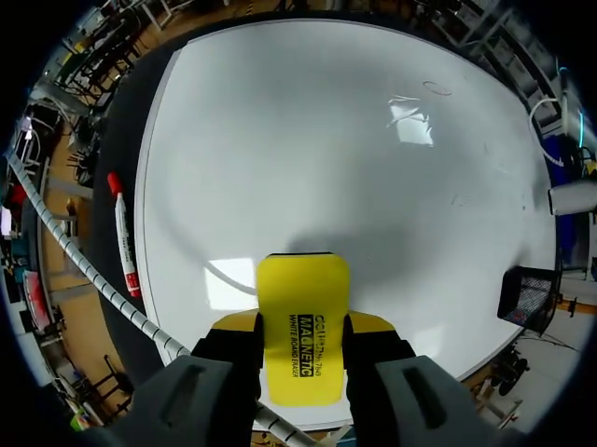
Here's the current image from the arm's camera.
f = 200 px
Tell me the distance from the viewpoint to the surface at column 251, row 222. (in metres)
About 0.160 m
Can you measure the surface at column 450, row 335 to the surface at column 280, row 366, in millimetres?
About 205 mm
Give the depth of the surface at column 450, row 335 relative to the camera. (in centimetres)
About 15.8 cm
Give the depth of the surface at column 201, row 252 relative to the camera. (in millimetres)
About 157 mm
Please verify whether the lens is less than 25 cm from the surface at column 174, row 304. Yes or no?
Yes
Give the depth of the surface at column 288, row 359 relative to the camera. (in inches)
About 3.6 in
